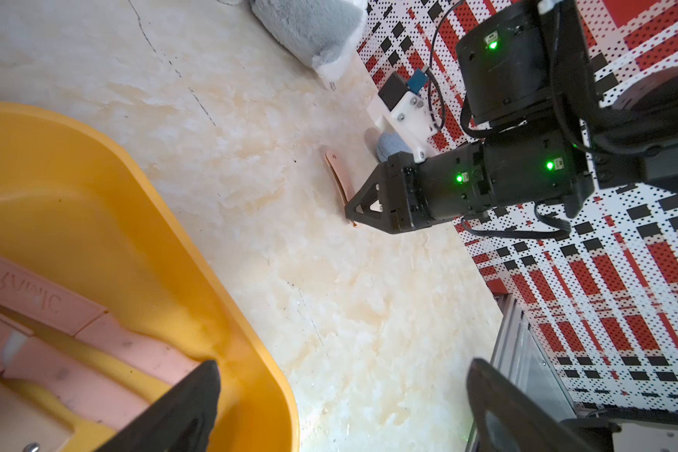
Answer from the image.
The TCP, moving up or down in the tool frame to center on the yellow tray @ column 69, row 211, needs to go 2 centimetres up.
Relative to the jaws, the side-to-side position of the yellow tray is 18 centimetres left.
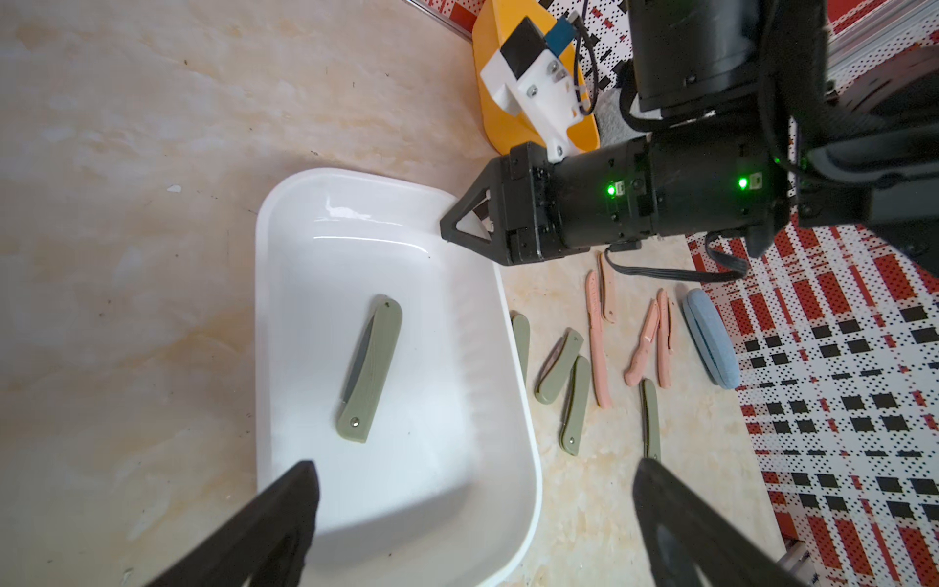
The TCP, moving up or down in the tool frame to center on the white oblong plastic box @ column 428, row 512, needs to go 16 centimetres down.
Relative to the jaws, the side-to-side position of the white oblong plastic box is 3 centimetres left.
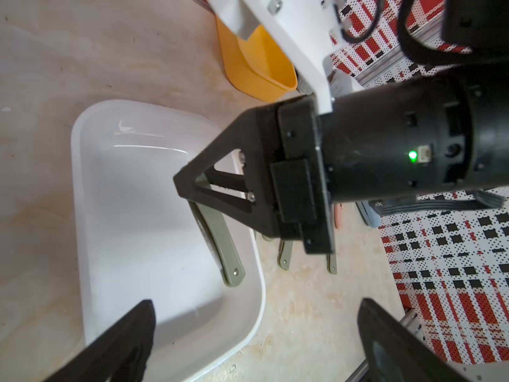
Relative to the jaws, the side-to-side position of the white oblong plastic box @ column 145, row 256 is 12 centimetres left.
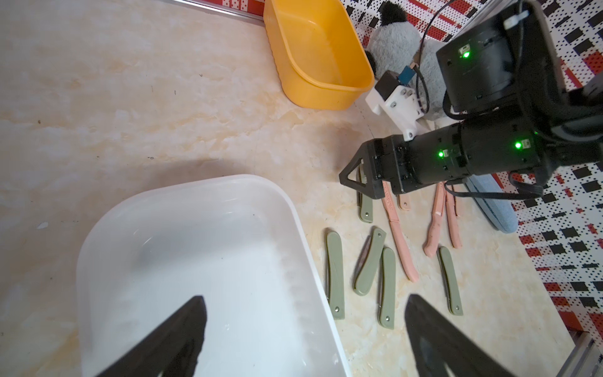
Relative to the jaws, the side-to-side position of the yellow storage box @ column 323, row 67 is 4 centimetres right.
